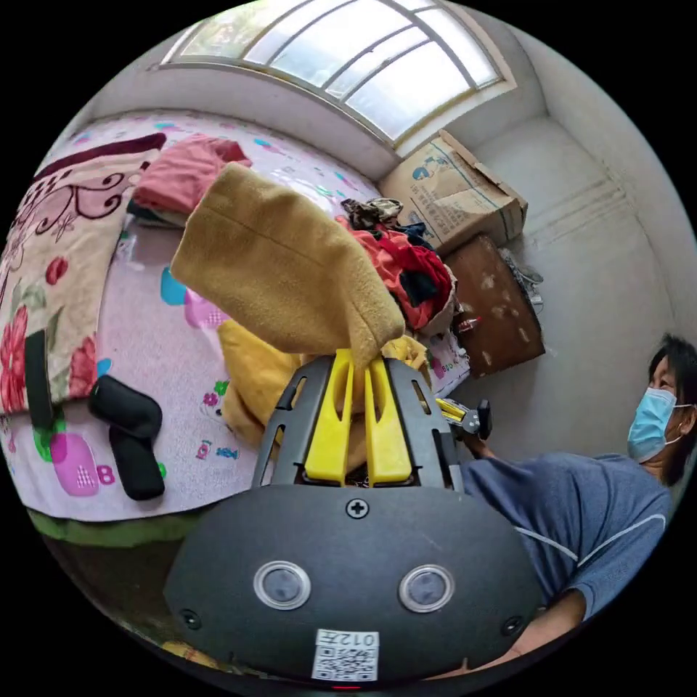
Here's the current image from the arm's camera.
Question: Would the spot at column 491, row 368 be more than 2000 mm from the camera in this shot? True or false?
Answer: False

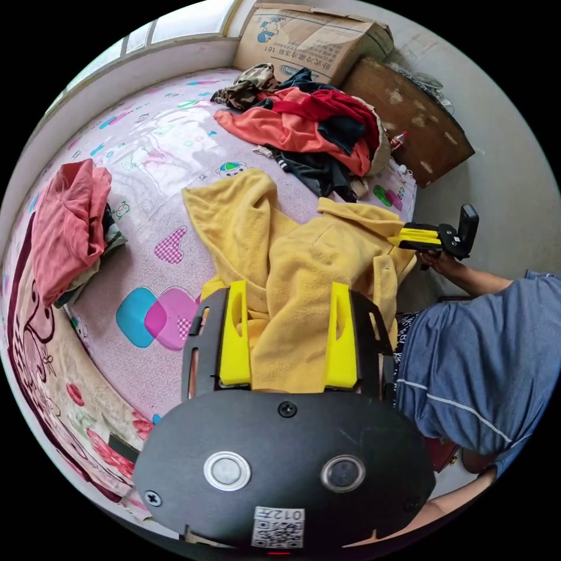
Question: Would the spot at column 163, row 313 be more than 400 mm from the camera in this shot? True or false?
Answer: False

